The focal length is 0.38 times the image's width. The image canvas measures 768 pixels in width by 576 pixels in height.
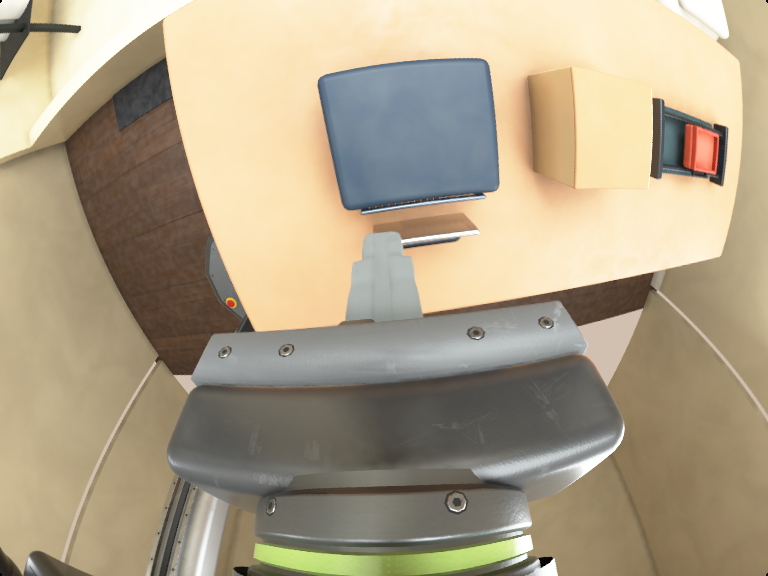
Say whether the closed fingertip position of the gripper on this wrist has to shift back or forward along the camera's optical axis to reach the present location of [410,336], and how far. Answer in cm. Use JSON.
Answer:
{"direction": "back", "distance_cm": 8.9}

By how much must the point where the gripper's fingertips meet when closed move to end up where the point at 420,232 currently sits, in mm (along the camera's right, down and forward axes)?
(35, -31, 110)

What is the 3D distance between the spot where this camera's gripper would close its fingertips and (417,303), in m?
0.067

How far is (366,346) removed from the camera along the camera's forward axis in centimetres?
7.2

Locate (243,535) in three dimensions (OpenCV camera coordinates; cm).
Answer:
(-121.7, 214.4, 162.7)

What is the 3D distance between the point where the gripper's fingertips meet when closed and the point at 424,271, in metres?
0.214

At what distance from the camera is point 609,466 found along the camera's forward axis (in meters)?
1.616

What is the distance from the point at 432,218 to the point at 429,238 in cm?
4.9

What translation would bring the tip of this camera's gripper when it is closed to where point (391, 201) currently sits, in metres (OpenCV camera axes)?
(0.006, -0.049, 0.070)

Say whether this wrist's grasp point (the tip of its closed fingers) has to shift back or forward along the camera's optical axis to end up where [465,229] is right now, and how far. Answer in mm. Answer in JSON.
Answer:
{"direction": "forward", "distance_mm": 101}

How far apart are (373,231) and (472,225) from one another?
0.332 ft

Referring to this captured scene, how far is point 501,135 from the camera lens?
278mm

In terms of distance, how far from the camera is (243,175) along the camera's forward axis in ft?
0.966

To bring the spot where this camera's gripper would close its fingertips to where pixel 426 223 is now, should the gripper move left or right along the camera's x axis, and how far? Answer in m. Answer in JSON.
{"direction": "right", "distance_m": 0.044}

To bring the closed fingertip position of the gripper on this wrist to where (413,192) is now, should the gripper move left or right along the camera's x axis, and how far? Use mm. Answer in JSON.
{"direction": "right", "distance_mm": 25}

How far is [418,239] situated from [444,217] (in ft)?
0.190

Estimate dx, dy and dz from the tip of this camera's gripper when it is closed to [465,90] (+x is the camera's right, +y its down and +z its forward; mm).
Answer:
(64, -131, 20)

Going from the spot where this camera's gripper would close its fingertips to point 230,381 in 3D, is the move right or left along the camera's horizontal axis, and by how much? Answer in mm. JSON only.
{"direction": "left", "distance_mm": 40}

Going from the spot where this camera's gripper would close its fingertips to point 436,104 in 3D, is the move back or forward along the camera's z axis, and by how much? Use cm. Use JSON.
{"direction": "forward", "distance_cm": 2.7}

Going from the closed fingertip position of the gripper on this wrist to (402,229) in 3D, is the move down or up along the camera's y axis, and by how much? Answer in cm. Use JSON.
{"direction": "up", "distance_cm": 3.6}
